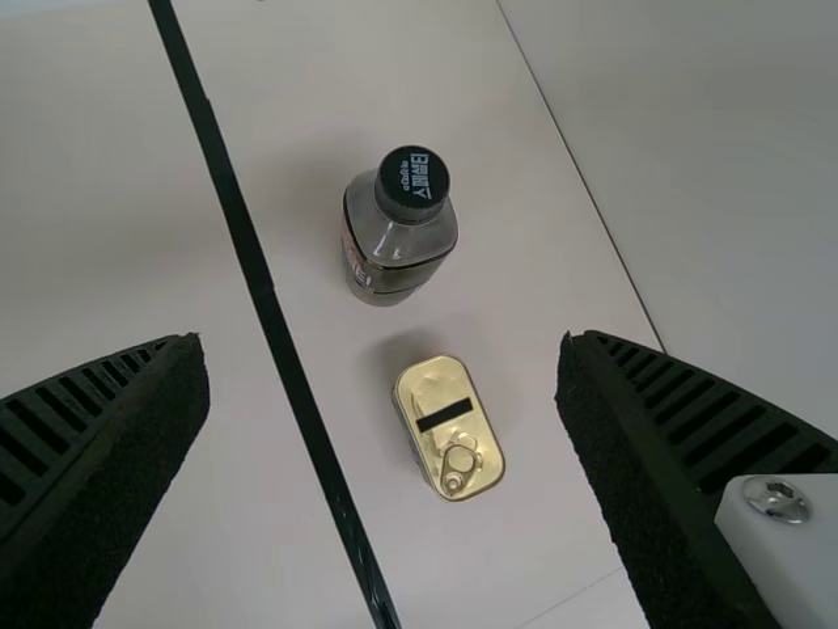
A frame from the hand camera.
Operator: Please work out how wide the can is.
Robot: 5.7 centimeters
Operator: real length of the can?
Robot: 9.8 centimeters
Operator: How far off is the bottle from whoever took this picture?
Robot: 28.5 centimeters
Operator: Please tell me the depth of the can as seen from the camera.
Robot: 36.3 centimeters
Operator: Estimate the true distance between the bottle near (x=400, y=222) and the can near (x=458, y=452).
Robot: 17.2 centimeters
